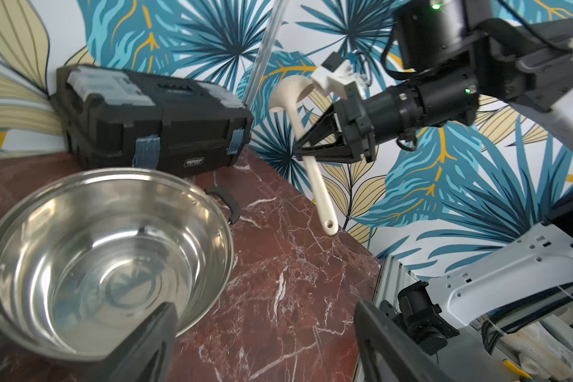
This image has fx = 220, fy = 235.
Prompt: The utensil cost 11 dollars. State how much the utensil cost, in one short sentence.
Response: The utensil cost 11 dollars.

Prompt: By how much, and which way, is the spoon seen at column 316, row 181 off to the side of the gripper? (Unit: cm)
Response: 6.8 right

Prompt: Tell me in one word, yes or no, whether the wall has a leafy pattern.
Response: Yes

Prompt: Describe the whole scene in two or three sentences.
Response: A robot arm holds a pale ladle-like utensil above a reddish-brown marbled surface. A shiny metal pot and a black case with latches sit on the left. Behind them is a wall covered in blue, white and yellow leaf patterns.

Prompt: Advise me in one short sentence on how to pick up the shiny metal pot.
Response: Grip it firmly by its dark side handle and keep it level as you lift.

